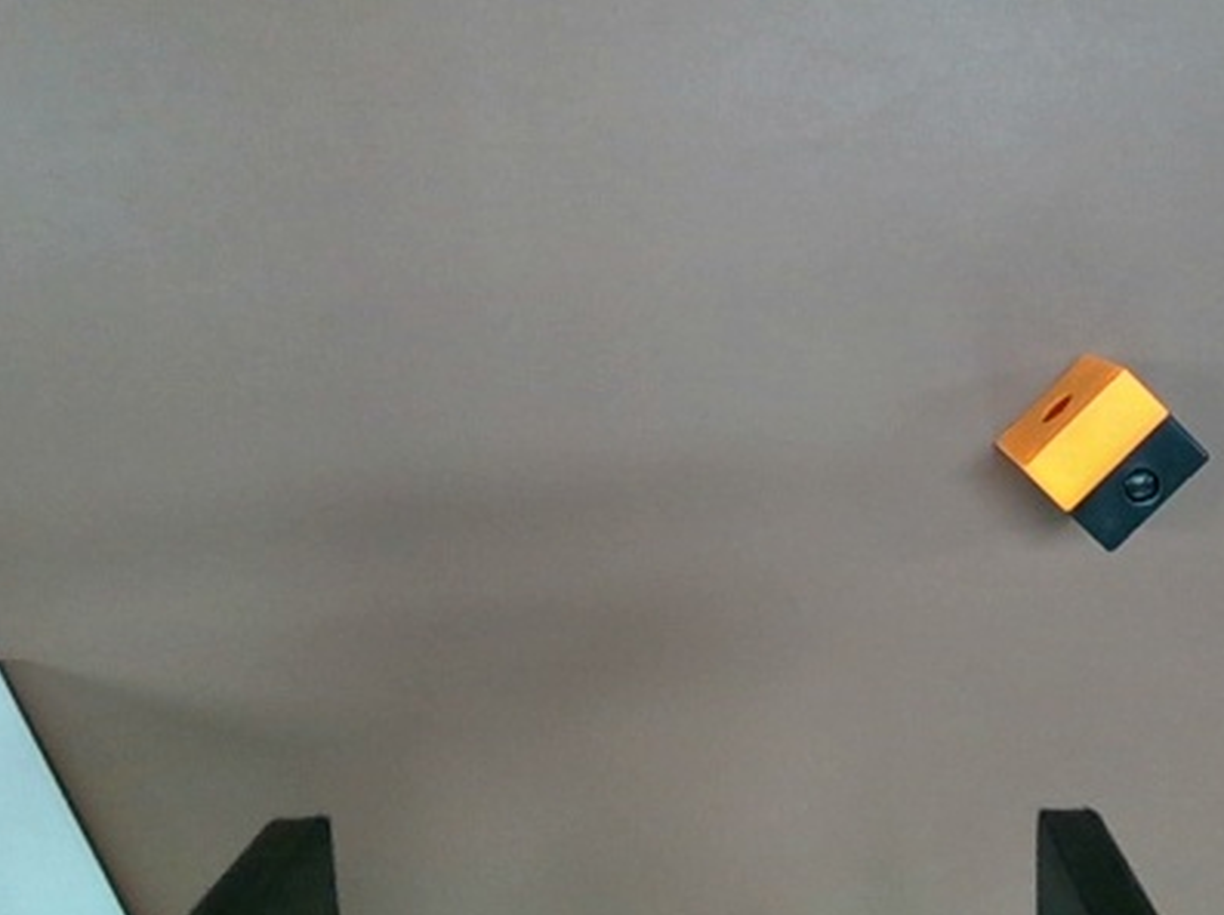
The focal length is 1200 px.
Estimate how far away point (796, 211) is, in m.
0.648
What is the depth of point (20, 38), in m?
0.632
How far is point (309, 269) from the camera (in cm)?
65.2
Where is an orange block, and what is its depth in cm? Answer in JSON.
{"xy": [1077, 435], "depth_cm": 59.4}
